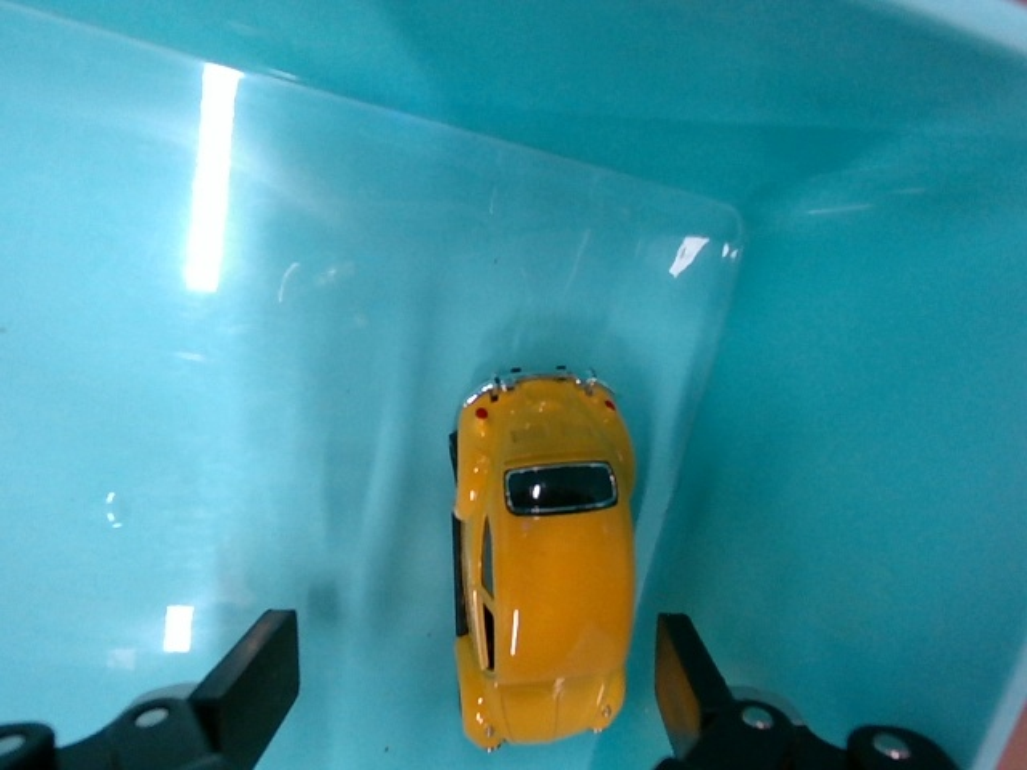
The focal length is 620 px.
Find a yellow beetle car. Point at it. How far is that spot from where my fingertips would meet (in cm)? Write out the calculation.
Where the fingertips would meet: pixel (479, 627), depth: about 16.4 cm
Yellow beetle car: pixel (546, 597), depth: about 13.6 cm
Ahead = object depth - fingertip depth = 13.6 - 16.4 = -2.8 cm
Right of the fingertips: about 1.6 cm
Down from the fingertips: about -1.7 cm
Distance = sqrt(ahead^2 + right^2 + down^2) = sqrt((-2.8)^2 + 1.6^2 + (-1.7)^2) = 3.6 cm
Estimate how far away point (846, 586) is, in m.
0.122
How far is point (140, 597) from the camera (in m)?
0.157
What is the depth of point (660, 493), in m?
0.180
